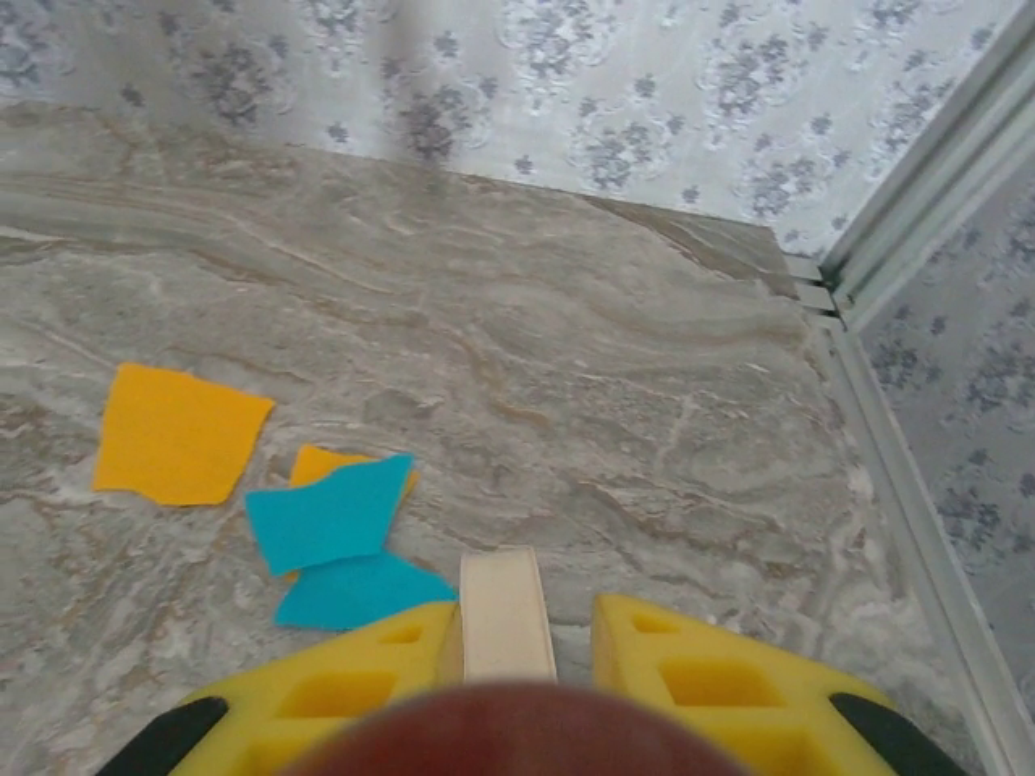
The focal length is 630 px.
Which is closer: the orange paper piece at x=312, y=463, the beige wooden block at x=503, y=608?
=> Looks like the beige wooden block.
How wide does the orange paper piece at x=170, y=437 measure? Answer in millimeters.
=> About 61 millimeters, judging by the image.
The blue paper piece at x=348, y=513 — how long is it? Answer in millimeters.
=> Best guess, 56 millimeters.
